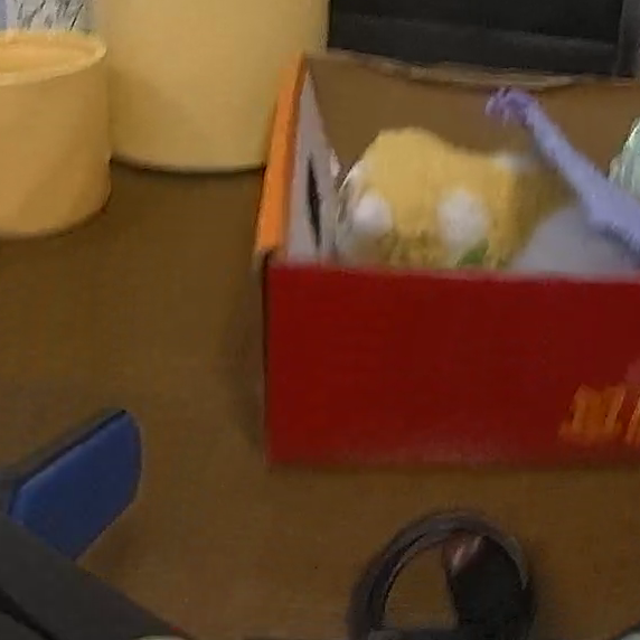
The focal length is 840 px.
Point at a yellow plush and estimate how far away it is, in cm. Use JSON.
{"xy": [422, 201], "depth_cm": 29.0}
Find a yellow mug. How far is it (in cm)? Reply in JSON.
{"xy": [6, 146], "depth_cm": 33.4}
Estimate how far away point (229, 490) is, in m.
0.228
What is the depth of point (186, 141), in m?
0.430
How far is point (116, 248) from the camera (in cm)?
35.8
